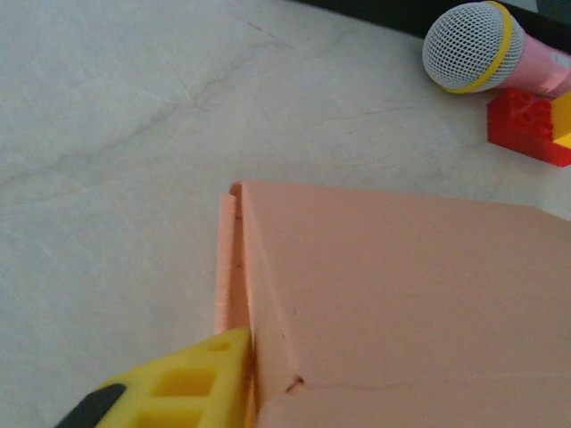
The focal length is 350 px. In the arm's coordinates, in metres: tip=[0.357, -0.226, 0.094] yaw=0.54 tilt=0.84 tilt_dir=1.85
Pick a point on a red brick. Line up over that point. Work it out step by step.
Red brick: at (526, 132)
Spot straight below the gripper: (238, 345)
Offset right in the picture ≈ 0.174 m
Offset up in the picture ≈ 0.125 m
Picture right, in the arm's axes = (cos(yaw), sin(yaw)) = (cos(0.54), sin(0.54)) = (0.858, 0.514)
Picture up, in the arm's axes = (-sin(yaw), cos(yaw)) = (-0.514, 0.858)
Move = offset right × picture right + offset up × picture up = 0.174 × (0.858, 0.514) + 0.125 × (-0.514, 0.858) = (0.085, 0.197) m
Target = tip + move = (0.357, -0.226) + (0.085, 0.197) = (0.442, -0.029) m
Distance to move = √(0.085² + 0.197²) = 0.215 m
Already lined up (within 0.02 m)? 0.215 ≥ 0.02, so no
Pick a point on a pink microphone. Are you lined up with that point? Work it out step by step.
Pink microphone: at (482, 49)
Spot straight below the gripper: (238, 345)
Offset right in the picture ≈ 0.126 m
Offset up in the picture ≈ 0.158 m
Picture right, in the arm's axes = (cos(yaw), sin(yaw)) = (cos(0.54), sin(0.54)) = (0.858, 0.514)
Picture up, in the arm's axes = (-sin(yaw), cos(yaw)) = (-0.514, 0.858)
Move = offset right × picture right + offset up × picture up = 0.126 × (0.858, 0.514) + 0.158 × (-0.514, 0.858) = (0.027, 0.200) m
Target = tip + move = (0.357, -0.226) + (0.027, 0.200) = (0.384, -0.026) m
Distance to move = √(0.027² + 0.200²) = 0.202 m
Lined up (within 0.02 m)? 0.202 ≥ 0.02, so no
